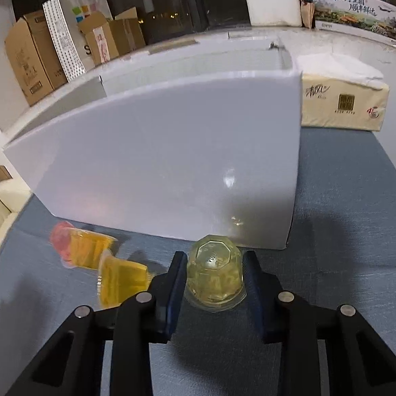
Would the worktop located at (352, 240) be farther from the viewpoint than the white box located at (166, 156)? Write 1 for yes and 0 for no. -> 1
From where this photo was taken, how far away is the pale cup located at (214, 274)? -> 0.113 m.
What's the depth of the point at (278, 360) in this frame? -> 0.089 m.
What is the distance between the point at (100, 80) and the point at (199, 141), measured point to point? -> 0.314 m.
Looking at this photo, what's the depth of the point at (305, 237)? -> 0.140 m.
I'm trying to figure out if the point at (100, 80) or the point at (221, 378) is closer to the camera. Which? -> The point at (221, 378).
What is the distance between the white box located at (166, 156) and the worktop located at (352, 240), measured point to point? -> 0.146 m.
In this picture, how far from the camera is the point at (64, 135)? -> 0.105 m.
